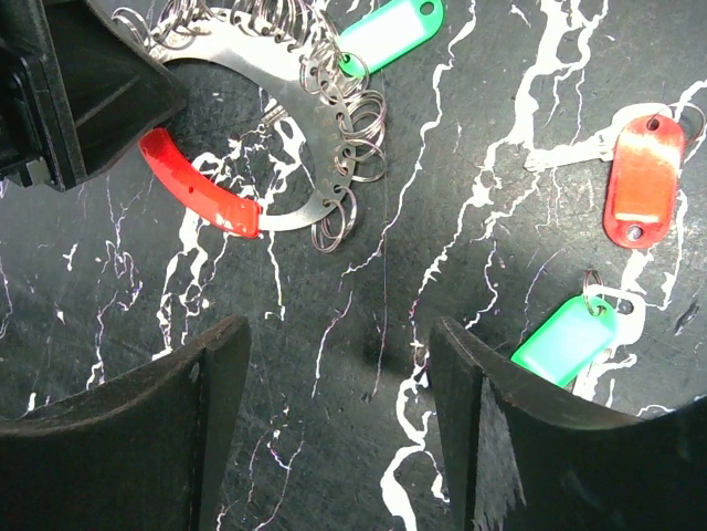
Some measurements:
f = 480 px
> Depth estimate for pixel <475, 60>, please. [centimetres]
Approx. 19.5 centimetres.
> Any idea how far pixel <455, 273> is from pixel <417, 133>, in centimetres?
Approx. 6.2 centimetres.
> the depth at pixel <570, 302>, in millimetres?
Approx. 183 millimetres.
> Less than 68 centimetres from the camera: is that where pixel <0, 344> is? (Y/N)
Y.
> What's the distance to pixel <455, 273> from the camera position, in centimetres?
Approx. 20.1 centimetres.
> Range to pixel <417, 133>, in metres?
Approx. 0.204 metres.
